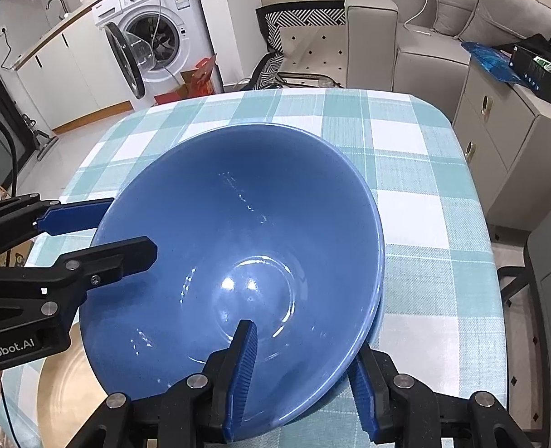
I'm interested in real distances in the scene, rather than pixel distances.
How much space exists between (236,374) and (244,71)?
59.38 inches

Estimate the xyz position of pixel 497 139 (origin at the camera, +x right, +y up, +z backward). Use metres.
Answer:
(0.542, 0.238, -0.510)

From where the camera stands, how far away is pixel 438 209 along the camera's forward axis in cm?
27.5

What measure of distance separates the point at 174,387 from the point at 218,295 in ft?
0.398

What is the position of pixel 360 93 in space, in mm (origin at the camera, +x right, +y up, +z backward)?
(143, 236, -439)

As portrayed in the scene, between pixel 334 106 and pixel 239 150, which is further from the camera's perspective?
pixel 334 106

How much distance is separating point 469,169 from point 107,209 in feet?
1.324

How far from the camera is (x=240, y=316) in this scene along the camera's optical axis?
0.180 meters

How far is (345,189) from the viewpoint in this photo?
134 mm

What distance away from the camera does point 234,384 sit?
0.075 m

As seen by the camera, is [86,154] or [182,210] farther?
[86,154]

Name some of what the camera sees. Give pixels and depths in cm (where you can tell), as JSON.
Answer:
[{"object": "large blue bowl", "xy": [239, 228], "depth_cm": 20.0}, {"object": "beige plate", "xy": [58, 396]}, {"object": "washing machine", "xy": [153, 37]}]

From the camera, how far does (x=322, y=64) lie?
60.55 inches

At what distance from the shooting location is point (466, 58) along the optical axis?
0.778 metres

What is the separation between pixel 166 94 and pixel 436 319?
50.02 inches

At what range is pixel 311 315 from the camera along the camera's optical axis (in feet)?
0.502

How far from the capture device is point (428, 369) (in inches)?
7.21

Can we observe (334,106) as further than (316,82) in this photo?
No
